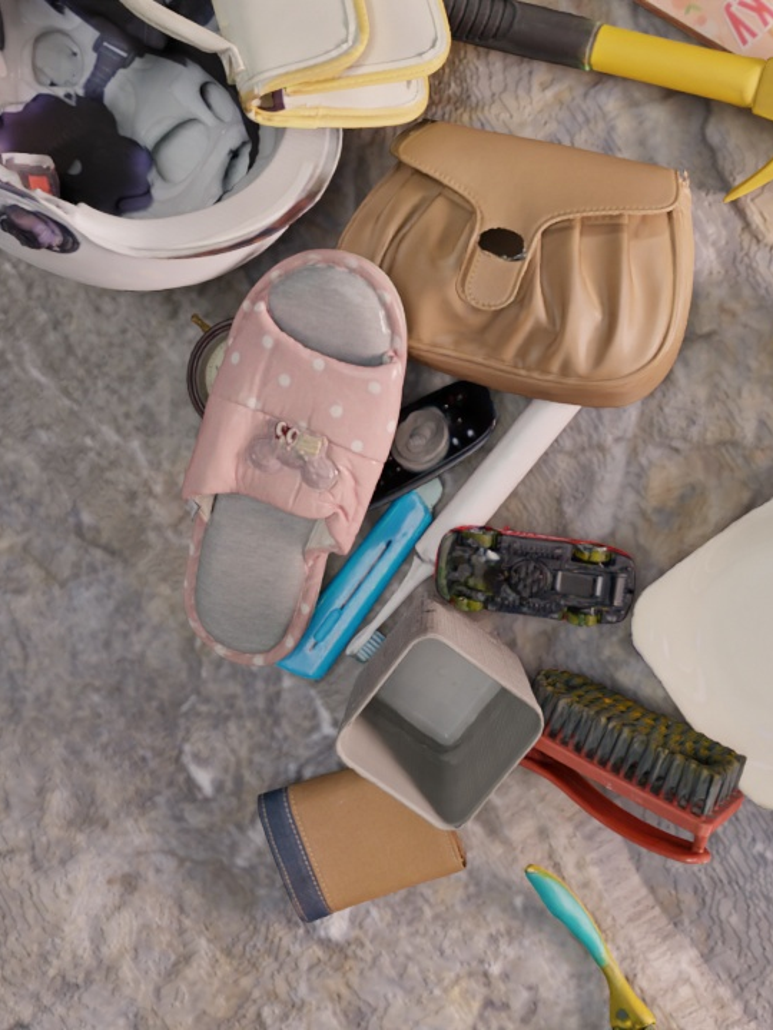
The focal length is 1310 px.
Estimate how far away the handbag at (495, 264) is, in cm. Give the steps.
Edge pixels: (345, 226), (691, 302)
Physical span across the line of sight ≈ 20.4 cm
Span in the image = √((691 − 345)² + (302 − 226)²) = 354 px
Distance = focal length × physical span ÷ span in the image = 1310 × 20.4 ÷ 354 = 75.5 cm
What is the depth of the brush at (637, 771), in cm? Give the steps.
Edge pixels: (532, 688), (742, 803)
Physical span across the line of sight ≈ 14.2 cm
Span in the image = √((742 − 532)² + (803 − 688)²) = 239 px
Distance = focal length × physical span ÷ span in the image = 1310 × 14.2 ÷ 239 = 77.8 cm
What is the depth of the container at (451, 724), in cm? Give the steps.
Edge pixels: (494, 636), (382, 790)
Physical span across the line of sight ≈ 11.2 cm
Span in the image = √((494 − 382)² + (790 − 636)²) = 190 px
Distance = focal length × physical span ÷ span in the image = 1310 × 11.2 ÷ 190 = 77.2 cm
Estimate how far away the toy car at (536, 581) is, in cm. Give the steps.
Edge pixels: (436, 564), (635, 589)
Physical span across the line of sight ≈ 12.1 cm
Span in the image = √((635 − 436)² + (589 − 564)²) = 201 px
Distance = focal length × physical span ÷ span in the image = 1310 × 12.1 ÷ 201 = 78.9 cm
